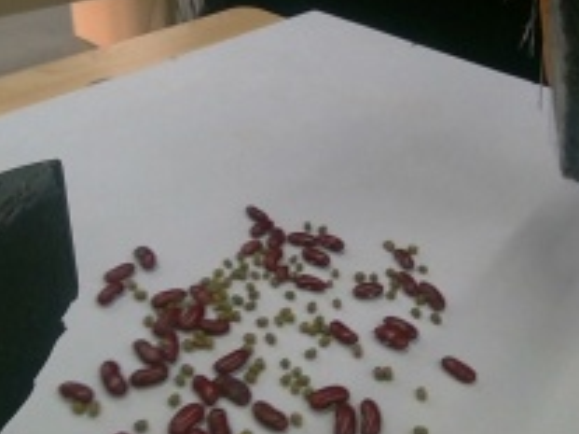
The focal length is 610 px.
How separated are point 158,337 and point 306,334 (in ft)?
0.216

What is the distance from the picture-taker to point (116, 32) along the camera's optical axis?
1907 millimetres

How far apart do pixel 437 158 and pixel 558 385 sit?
0.187 meters

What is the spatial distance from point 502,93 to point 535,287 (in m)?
0.245

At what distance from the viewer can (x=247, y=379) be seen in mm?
257

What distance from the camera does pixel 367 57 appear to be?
21.82 inches

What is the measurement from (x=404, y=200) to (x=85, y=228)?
0.185 meters

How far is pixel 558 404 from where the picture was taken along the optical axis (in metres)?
0.255

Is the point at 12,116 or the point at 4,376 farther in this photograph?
the point at 12,116

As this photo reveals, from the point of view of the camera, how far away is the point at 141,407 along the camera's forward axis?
0.246 m

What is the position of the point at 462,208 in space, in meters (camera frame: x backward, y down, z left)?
(-0.366, -0.005, -0.105)

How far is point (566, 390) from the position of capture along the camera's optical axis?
0.262 m

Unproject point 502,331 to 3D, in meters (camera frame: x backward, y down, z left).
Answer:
(-0.287, 0.054, -0.100)

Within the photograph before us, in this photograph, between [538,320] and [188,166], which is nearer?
[538,320]

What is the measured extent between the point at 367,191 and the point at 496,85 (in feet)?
0.723

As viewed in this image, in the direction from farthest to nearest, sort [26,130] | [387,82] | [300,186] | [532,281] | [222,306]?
[387,82] → [26,130] → [300,186] → [532,281] → [222,306]

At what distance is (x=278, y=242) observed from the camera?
32.7 centimetres

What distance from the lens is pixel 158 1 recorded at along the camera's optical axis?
70.75 inches

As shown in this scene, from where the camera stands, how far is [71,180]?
368 millimetres

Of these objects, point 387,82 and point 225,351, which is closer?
point 225,351

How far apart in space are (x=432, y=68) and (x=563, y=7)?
12.30 inches

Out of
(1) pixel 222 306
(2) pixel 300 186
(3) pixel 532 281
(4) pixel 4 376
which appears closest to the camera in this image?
(4) pixel 4 376

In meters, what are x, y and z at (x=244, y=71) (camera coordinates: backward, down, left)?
(-0.511, -0.124, 0.038)
